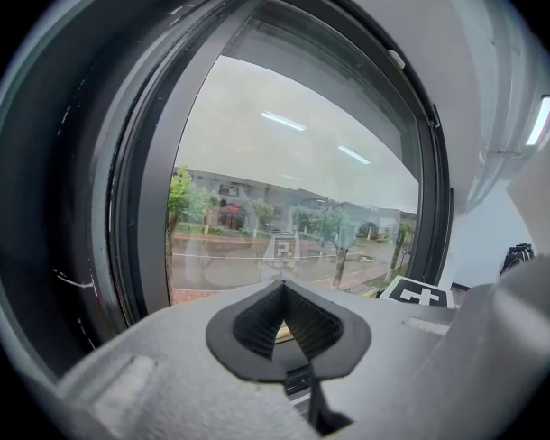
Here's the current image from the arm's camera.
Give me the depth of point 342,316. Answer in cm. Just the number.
5.6
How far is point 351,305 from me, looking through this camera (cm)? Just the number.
6.4
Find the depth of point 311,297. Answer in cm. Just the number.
7.7
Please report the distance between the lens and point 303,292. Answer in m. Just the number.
0.084
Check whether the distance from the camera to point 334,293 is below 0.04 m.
no
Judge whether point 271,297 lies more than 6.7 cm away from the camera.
yes
